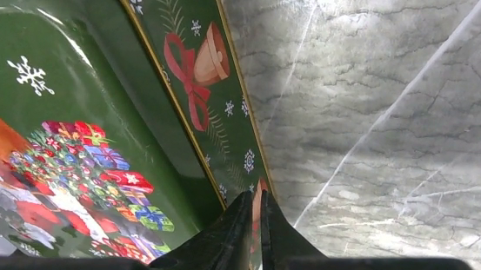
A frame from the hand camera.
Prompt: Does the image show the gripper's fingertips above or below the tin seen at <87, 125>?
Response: below

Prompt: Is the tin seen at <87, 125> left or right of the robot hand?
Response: left

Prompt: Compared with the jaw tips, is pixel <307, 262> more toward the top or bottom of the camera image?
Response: bottom

